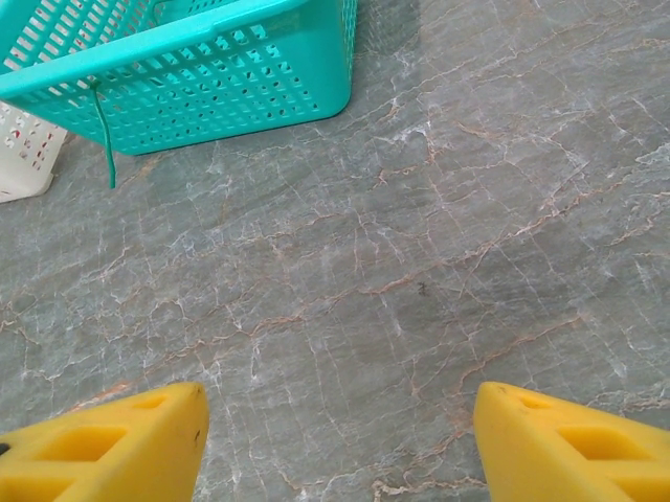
Q: Depth reading at the surface at (239,294)?
A: about 0.238 m
Q: If you measured from the camera, would the surface at (103,434) or the surface at (260,442) be closer?
A: the surface at (103,434)
Q: Can you tell if the surface at (194,448) is more than 0.04 m away from the camera?
A: yes
Q: For the surface at (599,481) and the surface at (157,265), which is farther from the camera?
A: the surface at (157,265)
Q: Are the camera and the surface at (492,173) separated by more than 0.1 m?
A: yes
